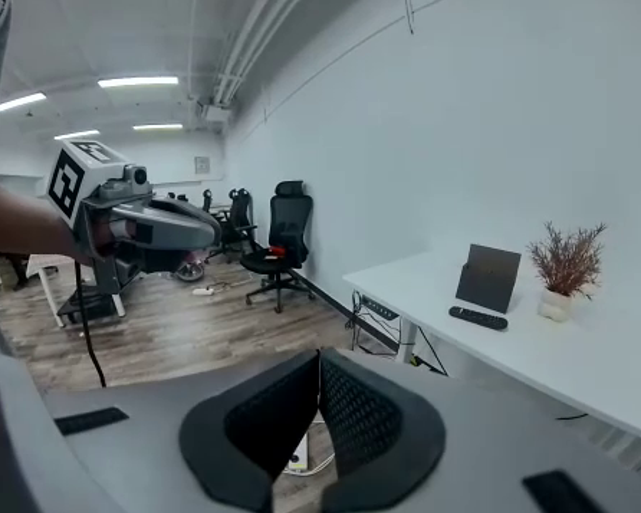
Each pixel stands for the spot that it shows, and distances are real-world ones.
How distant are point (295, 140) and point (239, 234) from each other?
6.745ft

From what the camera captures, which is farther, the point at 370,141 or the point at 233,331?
the point at 233,331

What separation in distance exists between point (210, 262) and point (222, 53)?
3216 millimetres

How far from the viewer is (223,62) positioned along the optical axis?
2348 mm

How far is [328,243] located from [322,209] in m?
0.313

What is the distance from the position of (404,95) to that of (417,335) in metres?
1.406

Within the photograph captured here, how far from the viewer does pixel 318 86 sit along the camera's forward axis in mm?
1614

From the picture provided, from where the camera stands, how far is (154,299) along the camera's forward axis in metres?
1.987

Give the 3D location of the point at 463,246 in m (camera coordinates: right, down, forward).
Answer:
(0.680, -0.041, 0.924)

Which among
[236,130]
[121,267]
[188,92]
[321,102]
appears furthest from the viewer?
[236,130]

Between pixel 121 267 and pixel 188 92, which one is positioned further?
pixel 188 92

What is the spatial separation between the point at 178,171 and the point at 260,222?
302.5cm

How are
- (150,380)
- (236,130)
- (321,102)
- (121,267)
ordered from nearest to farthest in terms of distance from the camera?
(121,267), (150,380), (321,102), (236,130)

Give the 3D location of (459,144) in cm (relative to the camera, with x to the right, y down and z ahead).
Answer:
(64.7, -51.4, 83.2)

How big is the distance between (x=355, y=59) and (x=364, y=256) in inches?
56.96

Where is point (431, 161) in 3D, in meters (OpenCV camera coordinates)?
(0.568, -0.477, 0.972)

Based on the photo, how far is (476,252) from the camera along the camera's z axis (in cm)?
59.5

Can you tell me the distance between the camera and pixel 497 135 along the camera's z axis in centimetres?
67.6

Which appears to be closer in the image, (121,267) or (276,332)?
(121,267)

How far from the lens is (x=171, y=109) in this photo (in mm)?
3961

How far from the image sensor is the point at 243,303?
2.048m

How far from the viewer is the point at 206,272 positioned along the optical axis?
2758mm

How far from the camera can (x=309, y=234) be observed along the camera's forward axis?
85.42 inches
